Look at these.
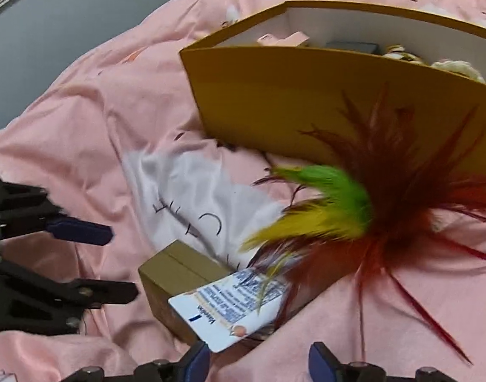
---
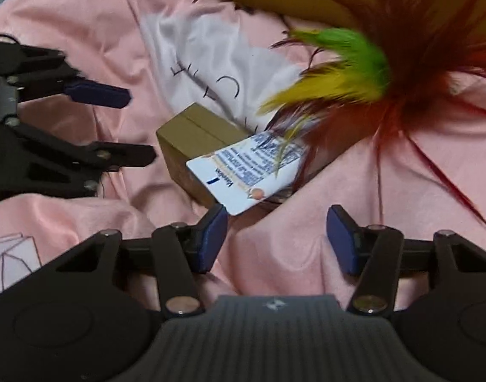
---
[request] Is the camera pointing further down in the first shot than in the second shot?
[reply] No
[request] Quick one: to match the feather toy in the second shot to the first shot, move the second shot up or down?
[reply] Down
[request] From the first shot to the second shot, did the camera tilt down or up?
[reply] Down
